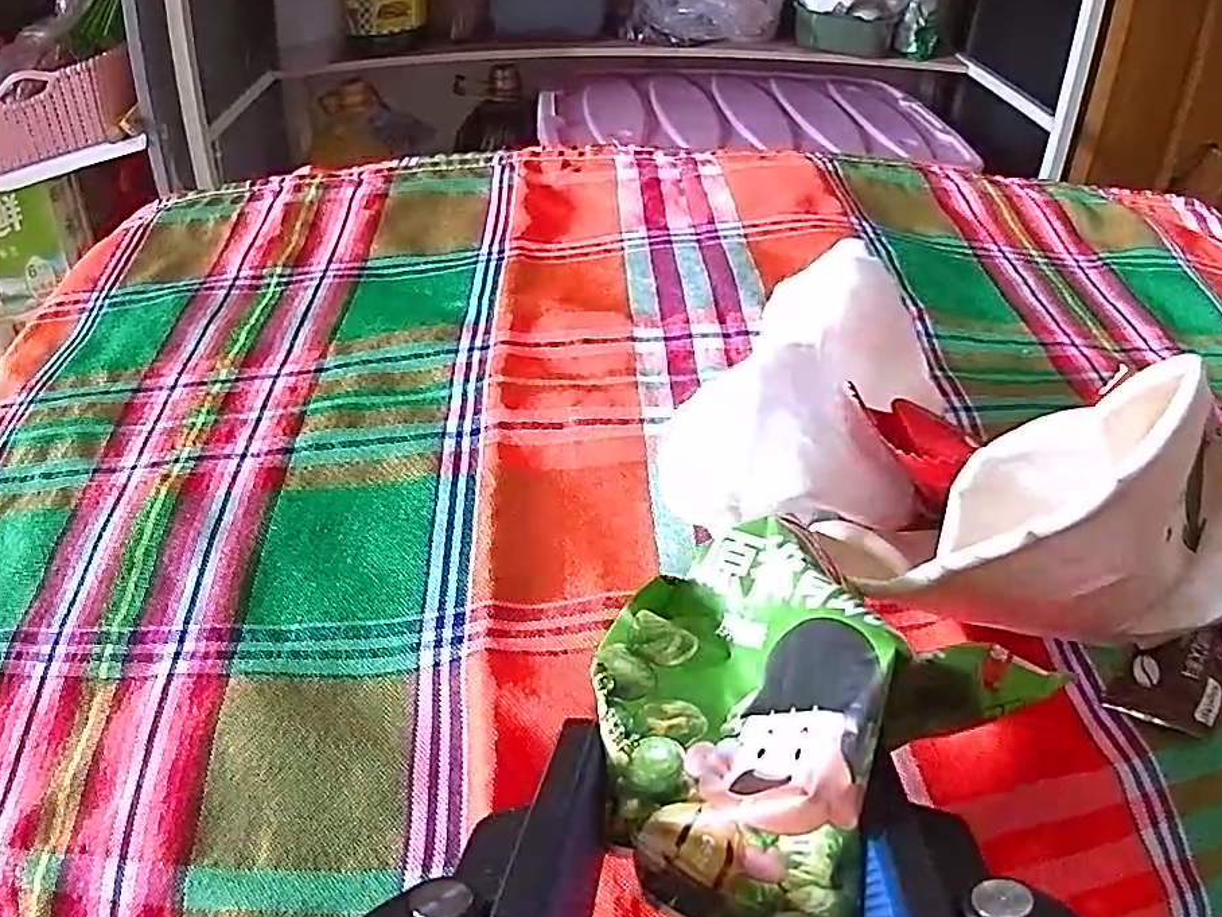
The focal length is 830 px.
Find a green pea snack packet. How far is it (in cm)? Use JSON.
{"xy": [752, 688], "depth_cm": 10.6}
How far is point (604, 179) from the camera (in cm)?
30.9
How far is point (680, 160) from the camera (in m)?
0.323
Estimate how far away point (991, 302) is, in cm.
28.0
